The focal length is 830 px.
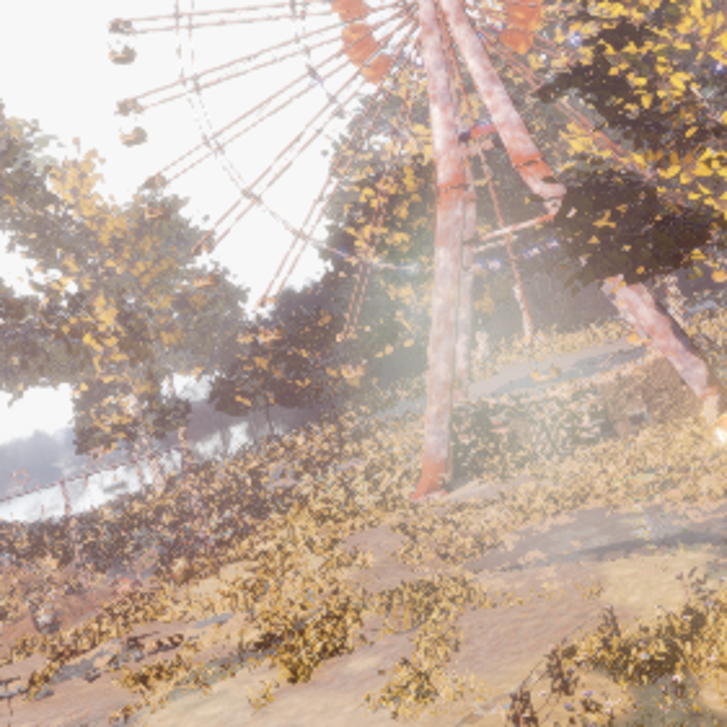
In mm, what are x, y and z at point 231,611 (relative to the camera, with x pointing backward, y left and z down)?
(-32168, 4939, 8956)

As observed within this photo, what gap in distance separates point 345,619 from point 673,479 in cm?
1458

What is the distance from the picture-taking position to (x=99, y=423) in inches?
3065

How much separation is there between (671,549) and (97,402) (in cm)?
6336

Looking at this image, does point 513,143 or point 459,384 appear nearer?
point 513,143

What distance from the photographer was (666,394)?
43.7 meters

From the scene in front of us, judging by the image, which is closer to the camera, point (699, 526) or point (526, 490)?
point (699, 526)

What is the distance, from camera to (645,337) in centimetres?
4620

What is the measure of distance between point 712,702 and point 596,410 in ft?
112

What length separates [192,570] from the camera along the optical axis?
40.4 metres

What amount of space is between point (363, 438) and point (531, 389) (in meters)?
14.8

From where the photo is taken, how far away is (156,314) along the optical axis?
72513 mm

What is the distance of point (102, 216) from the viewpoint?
233 ft

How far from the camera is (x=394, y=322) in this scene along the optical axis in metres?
55.6

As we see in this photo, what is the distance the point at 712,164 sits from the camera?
88.0ft

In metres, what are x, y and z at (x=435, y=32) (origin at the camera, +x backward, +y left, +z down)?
(-45.10, -4.13, -18.98)

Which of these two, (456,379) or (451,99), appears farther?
(456,379)

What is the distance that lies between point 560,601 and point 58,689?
1666 cm

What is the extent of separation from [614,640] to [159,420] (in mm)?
65387

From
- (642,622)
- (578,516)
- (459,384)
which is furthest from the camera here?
(459,384)

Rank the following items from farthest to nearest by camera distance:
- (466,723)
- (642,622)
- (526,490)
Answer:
(526,490) > (642,622) > (466,723)

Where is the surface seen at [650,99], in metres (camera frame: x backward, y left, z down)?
(-32.50, -11.56, -10.76)

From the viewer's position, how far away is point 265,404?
7754cm
